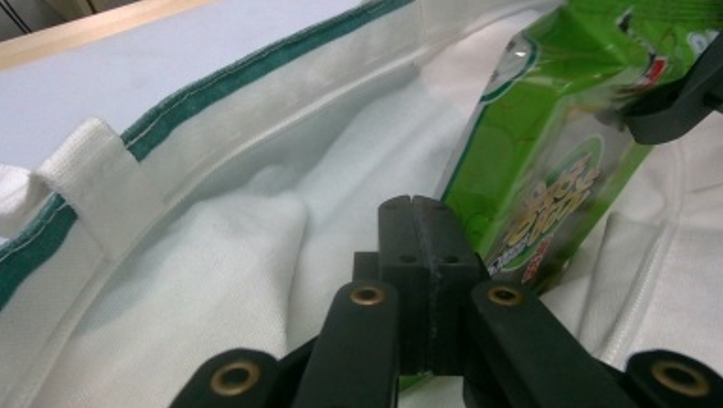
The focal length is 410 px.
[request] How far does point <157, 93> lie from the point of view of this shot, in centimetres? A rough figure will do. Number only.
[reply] 27
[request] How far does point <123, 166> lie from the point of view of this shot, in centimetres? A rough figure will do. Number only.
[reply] 13
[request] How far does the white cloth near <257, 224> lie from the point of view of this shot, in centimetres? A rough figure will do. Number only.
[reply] 16
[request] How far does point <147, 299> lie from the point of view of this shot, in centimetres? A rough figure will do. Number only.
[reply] 13
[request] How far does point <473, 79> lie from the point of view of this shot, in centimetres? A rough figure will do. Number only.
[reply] 22
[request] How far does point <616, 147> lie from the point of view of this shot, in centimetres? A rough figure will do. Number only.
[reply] 12
